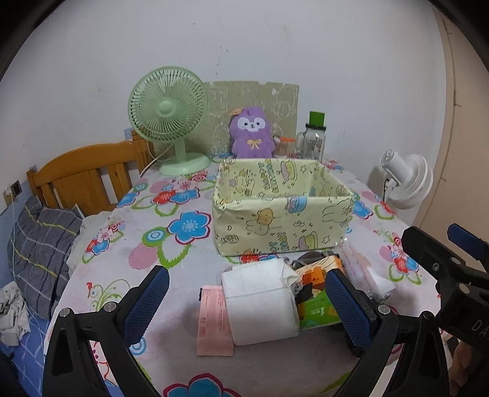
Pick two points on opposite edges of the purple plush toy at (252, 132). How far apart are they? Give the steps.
Physical span ≈ 13.3 cm
Edges: (230, 135), (271, 131)
Span in the image = √((271 − 230)² + (135 − 131)²) = 41 px
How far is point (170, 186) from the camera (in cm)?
47.4
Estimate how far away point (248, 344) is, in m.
0.170
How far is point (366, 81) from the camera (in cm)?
53.6
